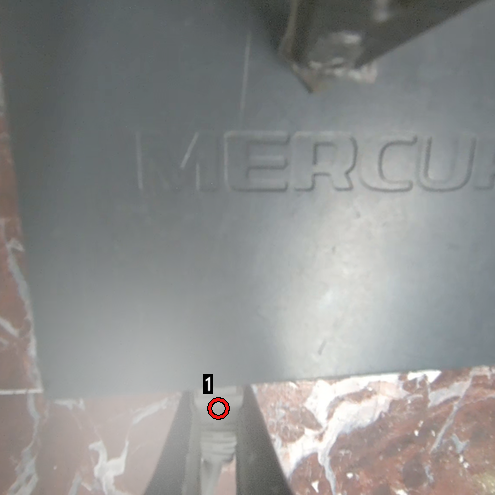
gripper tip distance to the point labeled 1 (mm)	16
